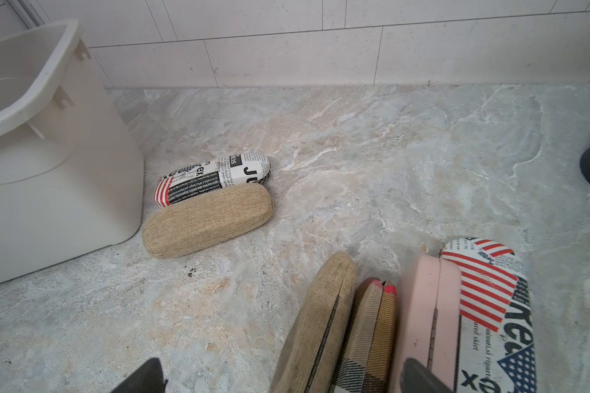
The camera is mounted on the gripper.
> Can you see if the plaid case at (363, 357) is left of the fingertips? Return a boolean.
false
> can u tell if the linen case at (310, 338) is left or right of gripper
Right, no doubt.
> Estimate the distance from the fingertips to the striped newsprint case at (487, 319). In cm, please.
About 18.5cm.
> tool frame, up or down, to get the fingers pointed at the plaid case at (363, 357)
Shift down.
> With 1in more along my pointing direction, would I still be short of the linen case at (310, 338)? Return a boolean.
true
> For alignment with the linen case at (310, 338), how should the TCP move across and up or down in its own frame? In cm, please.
It's 2.3cm right and 5.9cm down.
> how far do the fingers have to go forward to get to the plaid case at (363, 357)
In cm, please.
I'd say 5.1cm.
